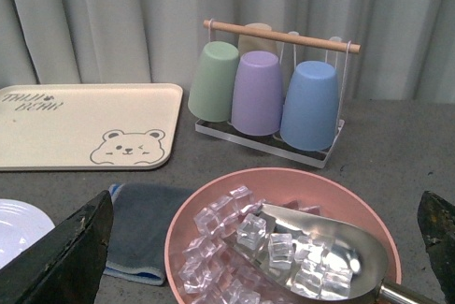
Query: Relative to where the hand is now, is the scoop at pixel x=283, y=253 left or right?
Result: Right for the scoop at pixel x=283, y=253.
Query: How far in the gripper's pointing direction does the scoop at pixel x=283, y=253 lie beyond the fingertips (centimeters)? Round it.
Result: Roughly 15 centimeters.
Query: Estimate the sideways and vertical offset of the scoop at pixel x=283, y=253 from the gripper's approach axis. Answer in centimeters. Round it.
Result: Shift 4 centimeters to the right and 20 centimeters down.
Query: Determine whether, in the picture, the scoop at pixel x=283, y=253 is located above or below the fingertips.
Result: In the picture, the scoop at pixel x=283, y=253 is below the fingertips.
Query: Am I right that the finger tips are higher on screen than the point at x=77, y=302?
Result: Yes.
